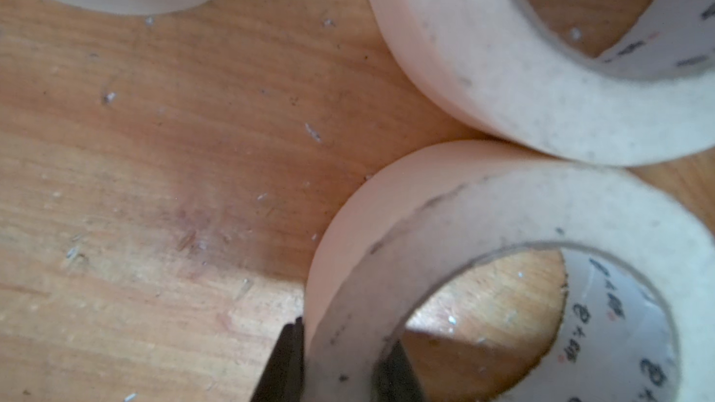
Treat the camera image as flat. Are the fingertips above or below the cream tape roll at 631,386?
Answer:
Above
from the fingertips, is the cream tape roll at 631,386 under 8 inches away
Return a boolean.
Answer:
True
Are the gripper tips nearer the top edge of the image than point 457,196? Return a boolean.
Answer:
False
